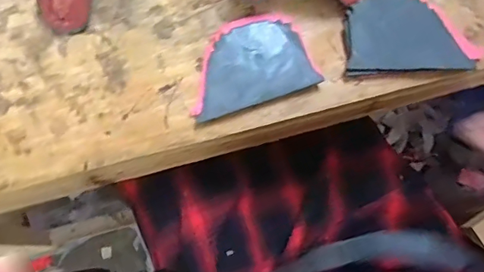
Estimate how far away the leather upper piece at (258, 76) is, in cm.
46.3
